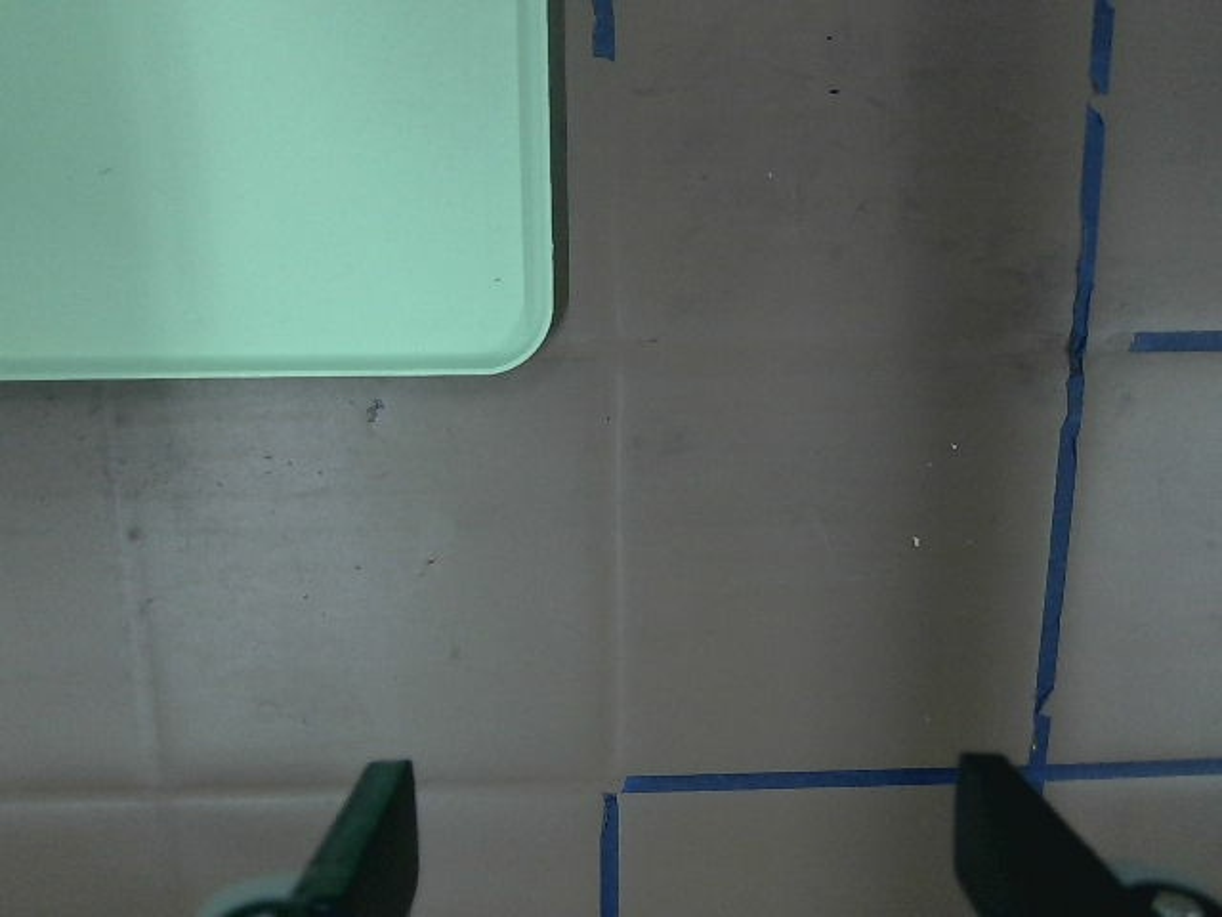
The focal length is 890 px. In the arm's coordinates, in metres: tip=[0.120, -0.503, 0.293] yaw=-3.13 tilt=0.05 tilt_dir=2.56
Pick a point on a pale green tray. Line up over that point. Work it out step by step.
Pale green tray: at (252, 186)
Spot straight below the gripper: (621, 501)
Gap right in the image ~ -0.168 m
Gap up in the image ~ 0.156 m
Image right, in the arm's axes = (cos(yaw), sin(yaw)) = (cos(-3.13), sin(-3.13)) = (-1.000, -0.012)
Image up, in the arm's axes = (-sin(yaw), cos(yaw)) = (0.012, -1.000)
Move = gap right * image right + gap up * image up = -0.168 * (-1.000, -0.012) + 0.156 * (0.012, -1.000) = (0.170, -0.154) m
Goal = tip + move = (0.120, -0.503) + (0.170, -0.154) = (0.290, -0.657) m
Distance to move = sqrt(0.170**2 + (-0.154)**2) = 0.229 m
Lined up to begin with (within 0.02 m)? 0.229 >= 0.02, so no
